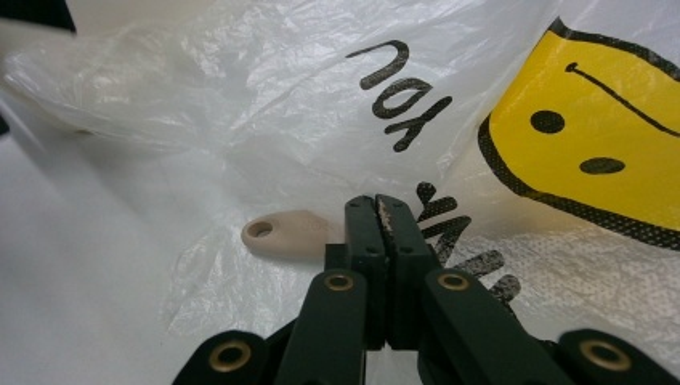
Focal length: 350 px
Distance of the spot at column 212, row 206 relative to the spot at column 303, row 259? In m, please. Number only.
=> 0.064
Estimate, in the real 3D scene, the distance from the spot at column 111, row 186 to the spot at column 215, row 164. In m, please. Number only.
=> 0.065
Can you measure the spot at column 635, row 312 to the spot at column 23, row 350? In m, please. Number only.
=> 0.241
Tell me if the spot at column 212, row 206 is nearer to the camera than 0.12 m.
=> nope
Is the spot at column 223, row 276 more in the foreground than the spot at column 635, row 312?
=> nope
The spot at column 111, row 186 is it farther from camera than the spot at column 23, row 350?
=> yep
